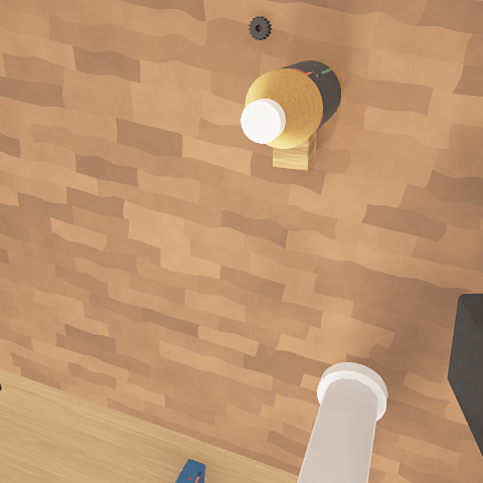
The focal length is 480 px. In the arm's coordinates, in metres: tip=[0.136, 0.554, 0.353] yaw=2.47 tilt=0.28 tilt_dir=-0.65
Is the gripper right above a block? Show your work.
Block: pixel (297, 155)
Going straight down, the gripper lands at: (388, 93)
Offset right in the image ~ -0.084 m
Offset up in the image ~ -0.055 m
Image right, in the arm's axes = (cos(yaw), sin(yaw)) = (cos(2.47), sin(2.47)) = (-0.783, 0.622)
Image up, in the arm's axes = (-sin(yaw), cos(yaw)) = (-0.622, -0.783)
Move = offset right * image right + offset up * image up = -0.084 * (-0.783, 0.622) + (-0.055) * (-0.622, -0.783) = (0.100, -0.009) m
Goal = tip + move = (0.136, 0.554) + (0.100, -0.009) = (0.236, 0.545) m
Length of the move = sqrt(0.100**2 + (-0.009)**2) = 0.100 m
Lined up (within 0.02 m)? 0.100 >= 0.02, so no
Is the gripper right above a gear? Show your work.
Gear: pixel (264, 25)
Going straight down, the gripper lands at: (388, 93)
Offset right in the image ~ -0.121 m
Offset up in the image ~ 0.064 m
Image right, in the arm's axes = (cos(yaw), sin(yaw)) = (cos(2.47), sin(2.47)) = (-0.783, 0.622)
Image up, in the arm's axes = (-sin(yaw), cos(yaw)) = (-0.622, -0.783)
Move = offset right * image right + offset up * image up = -0.121 * (-0.783, 0.622) + 0.064 * (-0.622, -0.783) = (0.055, -0.125) m
Goal = tip + move = (0.136, 0.554) + (0.055, -0.125) = (0.191, 0.429) m
Length of the move = sqrt(0.055**2 + (-0.125)**2) = 0.137 m
Lined up (within 0.02 m)? 0.137 >= 0.02, so no
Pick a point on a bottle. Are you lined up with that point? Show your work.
Bottle: pixel (292, 103)
Going straight down, the gripper lands at: (388, 93)
Offset right in the image ~ -0.059 m
Offset up in the image ~ 0.012 m (measured parallel to the ground, though from here the point appears below the landing spot)
Image right, in the arm's axes = (cos(yaw), sin(yaw)) = (cos(2.47), sin(2.47)) = (-0.783, 0.622)
Image up, in the arm's axes = (-sin(yaw), cos(yaw)) = (-0.622, -0.783)
Move = offset right * image right + offset up * image up = -0.059 * (-0.783, 0.622) + 0.012 * (-0.622, -0.783) = (0.039, -0.046) m
Goal = tip + move = (0.136, 0.554) + (0.039, -0.046) = (0.175, 0.508) m
Length of the move = sqrt(0.039**2 + (-0.046)**2) = 0.060 m
Lined up (within 0.02 m)? 0.060 >= 0.02, so no
